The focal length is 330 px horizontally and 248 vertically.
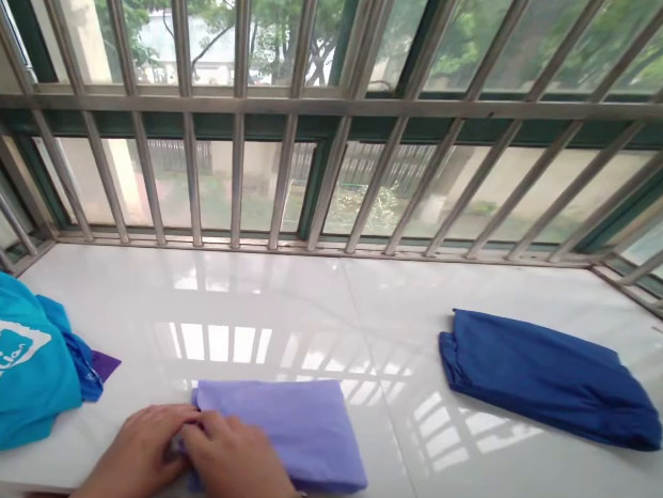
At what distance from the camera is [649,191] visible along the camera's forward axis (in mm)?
995

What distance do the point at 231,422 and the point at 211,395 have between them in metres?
0.118

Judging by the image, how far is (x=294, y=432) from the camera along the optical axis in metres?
0.393

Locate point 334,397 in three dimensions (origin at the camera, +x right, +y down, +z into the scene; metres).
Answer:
(0.006, 0.295, 0.487)

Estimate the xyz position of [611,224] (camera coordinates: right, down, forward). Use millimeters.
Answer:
(632, -62, 1049)

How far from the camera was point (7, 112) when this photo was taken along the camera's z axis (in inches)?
22.61

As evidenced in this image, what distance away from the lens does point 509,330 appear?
711 millimetres

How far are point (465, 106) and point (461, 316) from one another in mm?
498

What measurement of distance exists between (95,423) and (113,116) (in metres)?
0.763

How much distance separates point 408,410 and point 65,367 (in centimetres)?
117.0

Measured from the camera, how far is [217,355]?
1.324m

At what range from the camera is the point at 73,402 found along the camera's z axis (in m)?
0.369

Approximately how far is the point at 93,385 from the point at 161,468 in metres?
0.207

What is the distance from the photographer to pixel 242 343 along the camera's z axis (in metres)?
1.218

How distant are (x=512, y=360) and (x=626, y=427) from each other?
15.4cm

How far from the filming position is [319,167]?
83.5 cm

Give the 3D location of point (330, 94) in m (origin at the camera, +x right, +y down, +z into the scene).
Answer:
(-0.015, -0.359, 0.674)

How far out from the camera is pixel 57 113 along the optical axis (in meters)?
0.595
